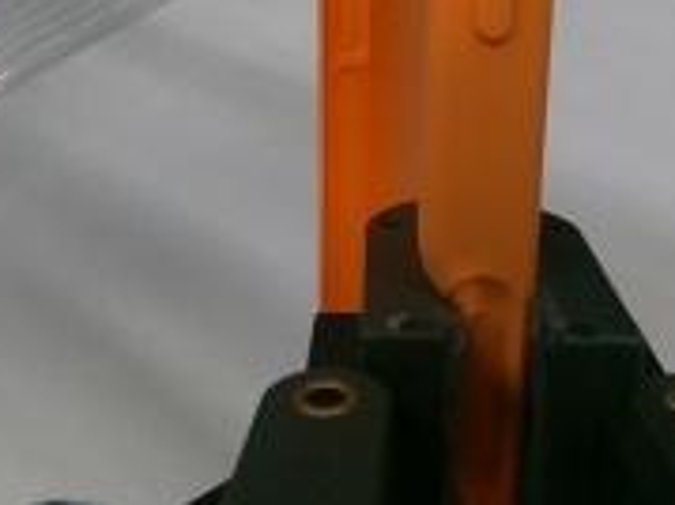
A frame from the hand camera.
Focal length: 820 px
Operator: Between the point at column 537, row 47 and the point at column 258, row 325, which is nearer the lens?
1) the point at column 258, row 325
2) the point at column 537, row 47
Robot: 2) the point at column 537, row 47
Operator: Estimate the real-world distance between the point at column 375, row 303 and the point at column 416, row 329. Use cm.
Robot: 0.6 cm.
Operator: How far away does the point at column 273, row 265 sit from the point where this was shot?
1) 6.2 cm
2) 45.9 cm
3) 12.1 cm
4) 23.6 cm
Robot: 4) 23.6 cm
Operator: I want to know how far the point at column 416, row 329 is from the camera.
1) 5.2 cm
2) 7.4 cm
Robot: 2) 7.4 cm
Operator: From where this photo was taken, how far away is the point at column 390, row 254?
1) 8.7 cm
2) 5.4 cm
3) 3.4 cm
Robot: 1) 8.7 cm
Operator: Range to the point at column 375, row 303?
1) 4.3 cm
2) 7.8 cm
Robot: 2) 7.8 cm
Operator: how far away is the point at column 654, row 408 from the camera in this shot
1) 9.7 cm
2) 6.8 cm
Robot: 2) 6.8 cm
